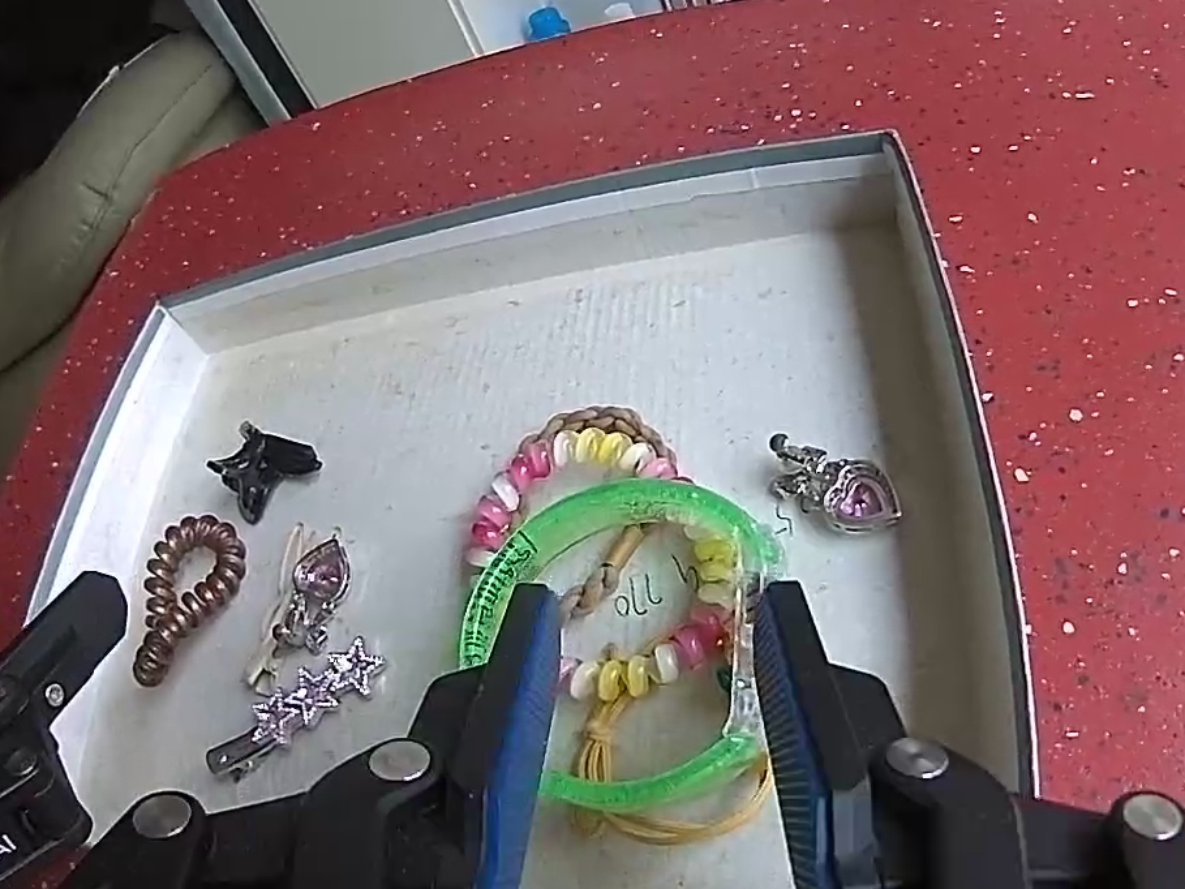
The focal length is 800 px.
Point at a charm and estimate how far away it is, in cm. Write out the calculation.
Location: (842, 492)
Edge pixels: (783, 473), (899, 508)
Size in pixels = sqrt((899 - 783)^2 + (508 - 473)^2) = 121 px
Physical size ≈ 2.9 cm
Distance = focal length * physical size / size in pixels = 800 * 2.9 / 121 = 19.2 cm
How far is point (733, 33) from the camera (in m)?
0.344
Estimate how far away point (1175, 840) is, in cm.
6.0
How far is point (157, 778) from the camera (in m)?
0.198
